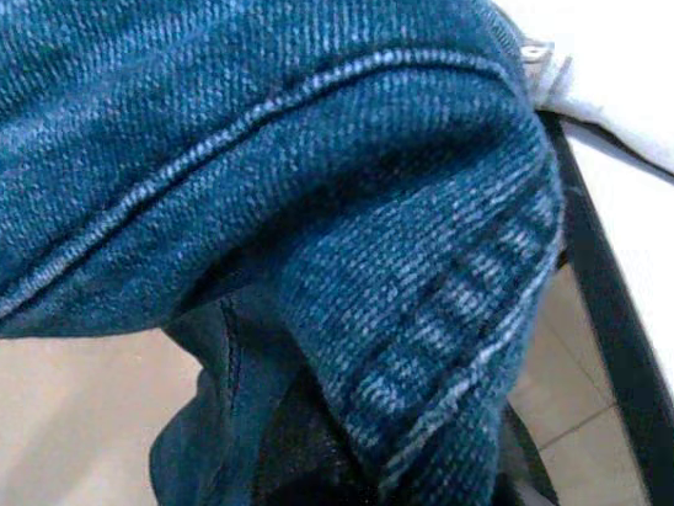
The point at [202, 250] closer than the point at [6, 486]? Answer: Yes.
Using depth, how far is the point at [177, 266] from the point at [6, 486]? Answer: 763 millimeters.
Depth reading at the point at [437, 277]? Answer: 58 millimeters.
